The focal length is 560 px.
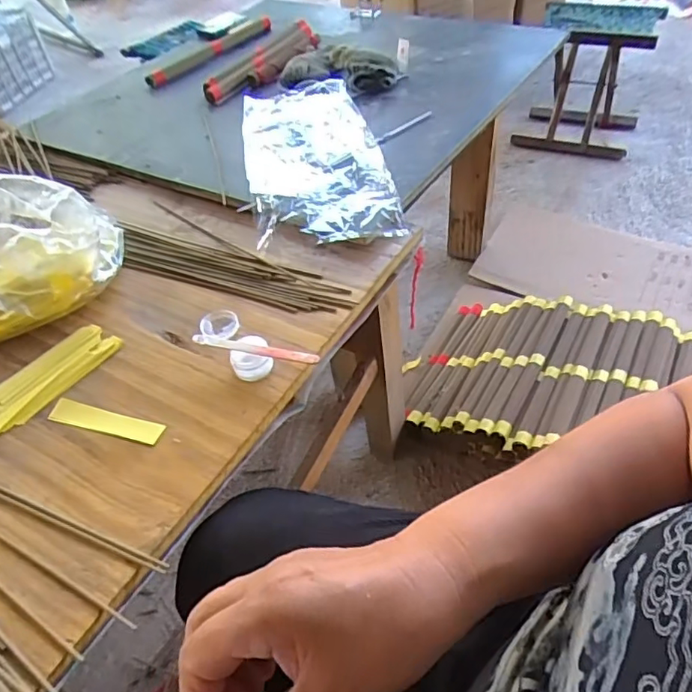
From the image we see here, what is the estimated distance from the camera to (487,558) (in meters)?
0.233

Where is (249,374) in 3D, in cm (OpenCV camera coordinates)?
(-8.7, 2.5, 50.0)

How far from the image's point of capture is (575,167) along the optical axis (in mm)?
1453

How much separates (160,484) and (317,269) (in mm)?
284

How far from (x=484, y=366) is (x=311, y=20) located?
2.588 ft

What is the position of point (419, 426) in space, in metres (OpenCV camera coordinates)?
(0.118, 0.129, 0.888)

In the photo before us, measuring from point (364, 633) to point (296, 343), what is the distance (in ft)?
1.152

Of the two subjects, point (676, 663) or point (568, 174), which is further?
point (568, 174)

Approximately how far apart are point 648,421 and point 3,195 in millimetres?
644

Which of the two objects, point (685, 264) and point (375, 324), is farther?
point (685, 264)

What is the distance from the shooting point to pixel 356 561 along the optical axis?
23.8 cm

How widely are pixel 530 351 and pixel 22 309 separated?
0.696m

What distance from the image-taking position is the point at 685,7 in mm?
2087

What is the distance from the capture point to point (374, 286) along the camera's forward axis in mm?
585

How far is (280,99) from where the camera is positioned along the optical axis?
0.841 metres

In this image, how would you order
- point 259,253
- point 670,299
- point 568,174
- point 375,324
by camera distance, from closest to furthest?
point 259,253 → point 375,324 → point 670,299 → point 568,174

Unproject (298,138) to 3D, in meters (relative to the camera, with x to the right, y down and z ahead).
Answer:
(-0.066, -0.287, 0.768)

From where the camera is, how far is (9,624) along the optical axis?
1.220 feet

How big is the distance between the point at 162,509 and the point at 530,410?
55.4 cm

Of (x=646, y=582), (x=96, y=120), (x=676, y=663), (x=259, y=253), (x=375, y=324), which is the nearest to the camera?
(x=676, y=663)

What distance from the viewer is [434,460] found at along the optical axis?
91.8cm

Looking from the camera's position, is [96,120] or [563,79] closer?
[96,120]

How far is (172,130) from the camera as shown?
33.04 inches
